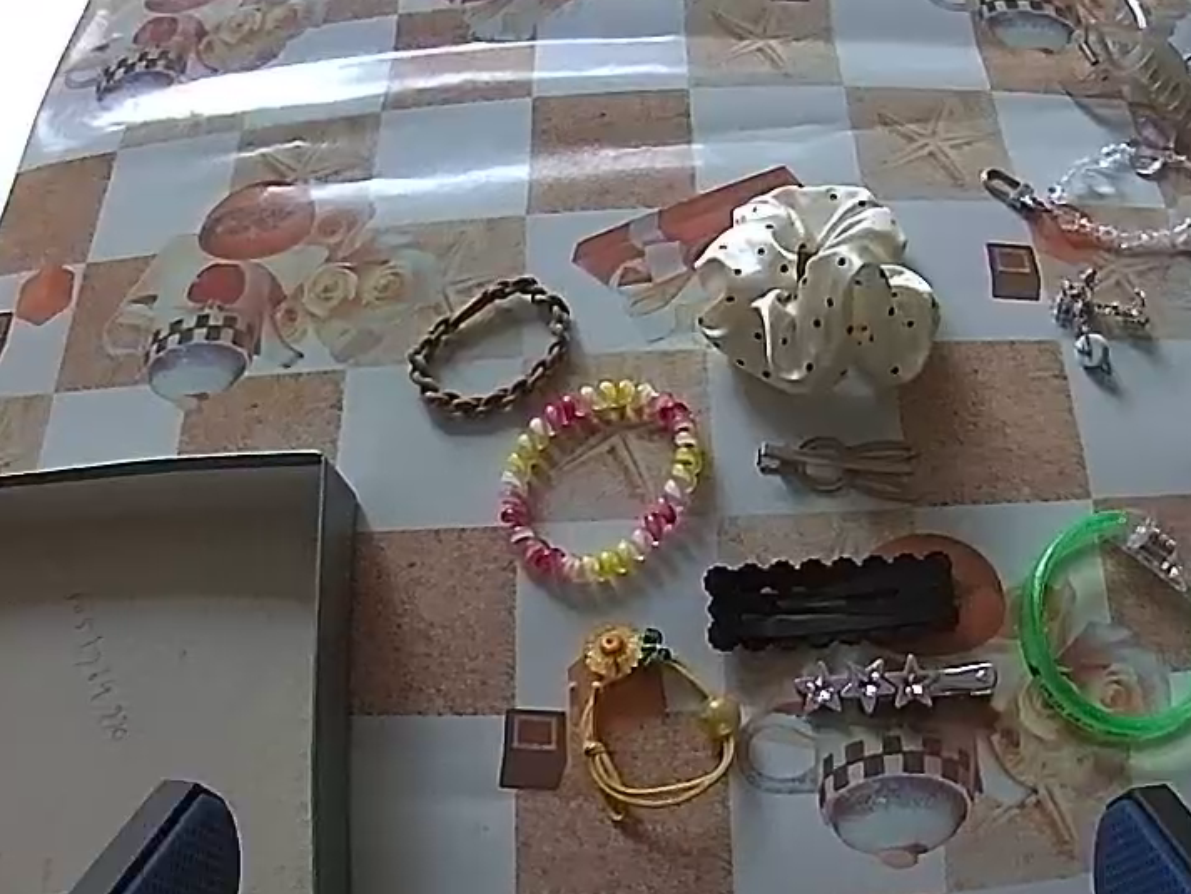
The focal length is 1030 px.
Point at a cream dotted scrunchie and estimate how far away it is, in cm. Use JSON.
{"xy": [814, 301], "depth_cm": 32.5}
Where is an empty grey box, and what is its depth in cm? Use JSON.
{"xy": [77, 776], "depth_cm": 31.0}
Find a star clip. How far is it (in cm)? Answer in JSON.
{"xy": [896, 680], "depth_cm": 31.6}
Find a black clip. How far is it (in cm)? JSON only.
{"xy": [827, 600], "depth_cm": 33.0}
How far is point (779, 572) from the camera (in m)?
0.332
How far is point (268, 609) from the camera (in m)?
0.334
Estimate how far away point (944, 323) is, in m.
0.372
